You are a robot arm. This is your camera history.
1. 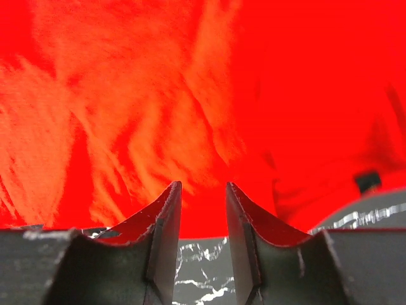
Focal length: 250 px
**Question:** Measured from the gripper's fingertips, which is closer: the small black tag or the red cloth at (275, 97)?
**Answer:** red cloth

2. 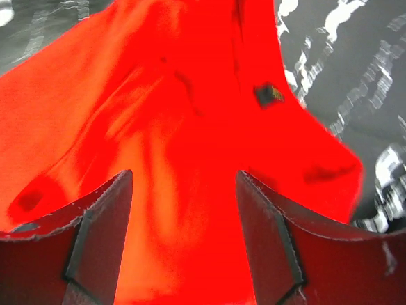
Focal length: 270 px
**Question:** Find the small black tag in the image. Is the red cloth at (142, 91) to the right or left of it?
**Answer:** left

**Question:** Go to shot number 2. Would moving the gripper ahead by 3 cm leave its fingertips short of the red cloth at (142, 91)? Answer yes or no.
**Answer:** Yes

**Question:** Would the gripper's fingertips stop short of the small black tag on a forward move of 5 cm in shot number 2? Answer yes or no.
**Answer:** Yes

